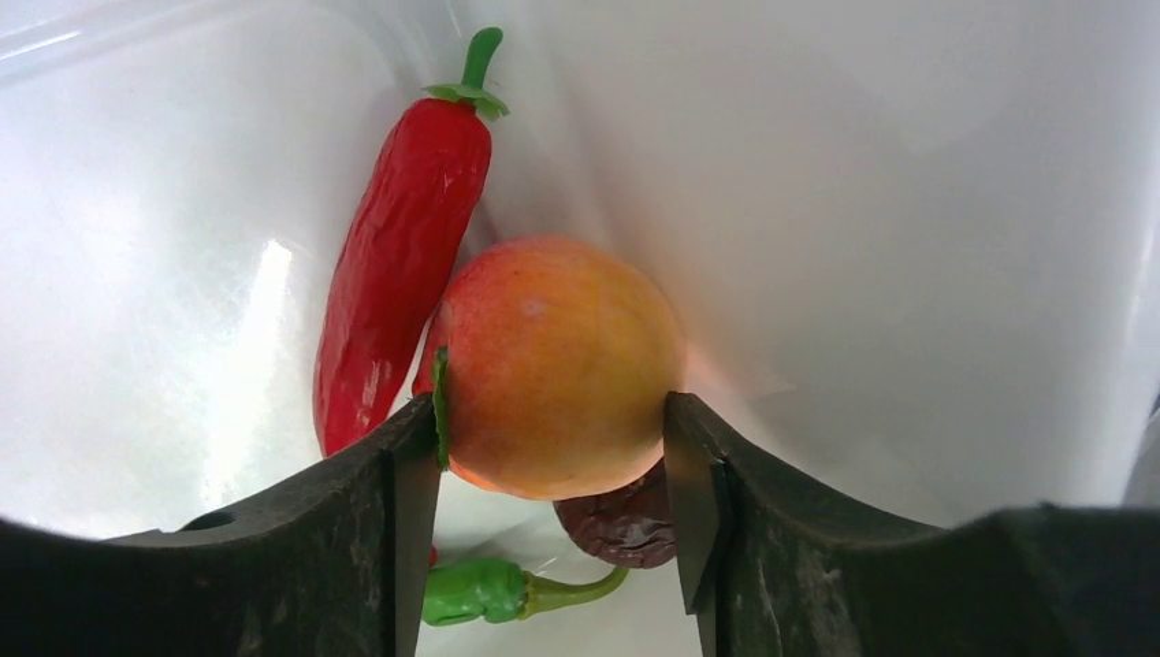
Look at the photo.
Input: What's the depth of the green pepper seen at (x=479, y=591) in this frame?
Output: 8.3 inches
Input: gripper aperture needed for the orange-yellow peach seen at (x=554, y=363)?
Output: 2.3 inches
Input: How far is the orange-yellow peach seen at (x=554, y=363) from the red chili seen at (x=397, y=253)?
Output: 1.8 inches
